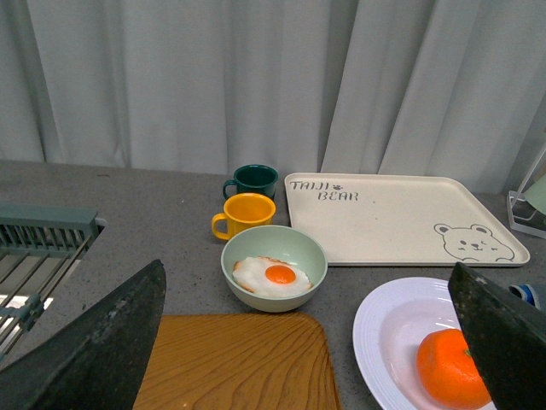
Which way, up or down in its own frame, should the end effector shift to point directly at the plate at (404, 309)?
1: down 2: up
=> 1
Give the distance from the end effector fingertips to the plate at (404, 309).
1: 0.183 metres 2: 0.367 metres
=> 2
